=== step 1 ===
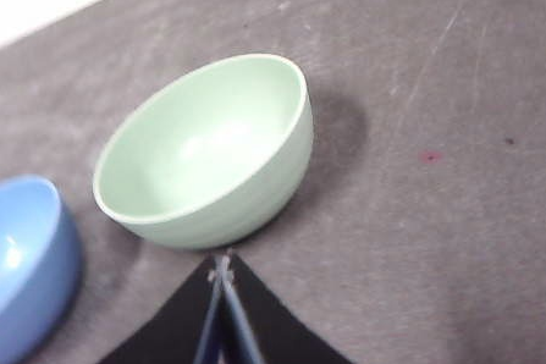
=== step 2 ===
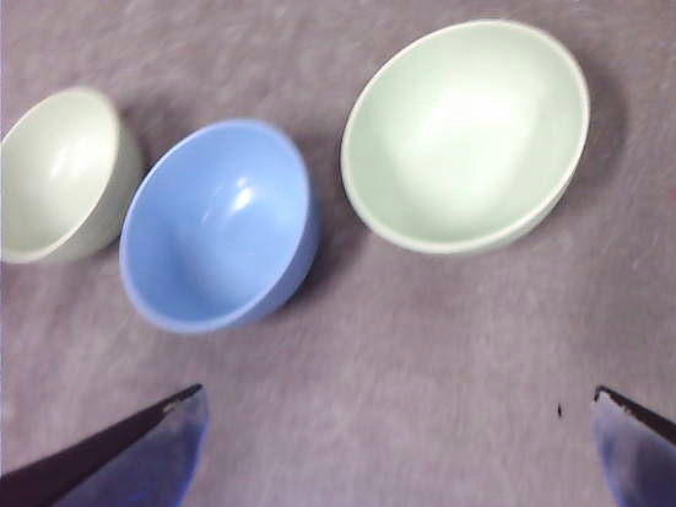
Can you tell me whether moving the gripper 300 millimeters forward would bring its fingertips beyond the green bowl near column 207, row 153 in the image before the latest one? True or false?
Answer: true
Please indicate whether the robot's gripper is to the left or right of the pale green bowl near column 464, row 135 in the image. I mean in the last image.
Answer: left
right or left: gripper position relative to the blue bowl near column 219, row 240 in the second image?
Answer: right
